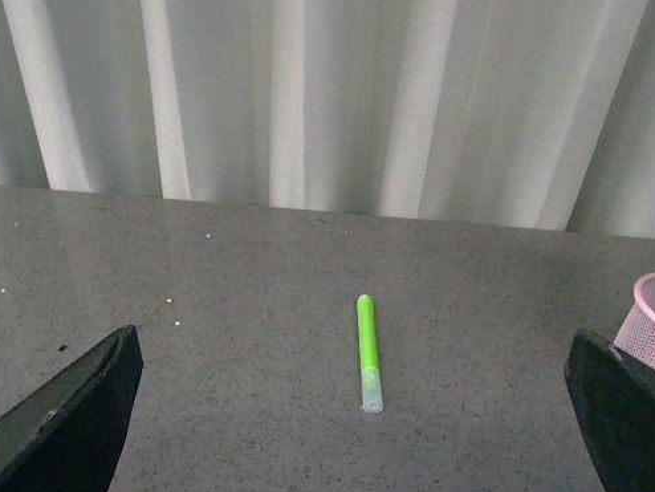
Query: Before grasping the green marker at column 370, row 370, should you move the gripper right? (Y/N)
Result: Y
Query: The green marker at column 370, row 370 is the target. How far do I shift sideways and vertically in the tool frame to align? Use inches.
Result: 2.0 in right, then 9.7 in down.
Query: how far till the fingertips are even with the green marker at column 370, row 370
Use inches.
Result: About 9.8 in.
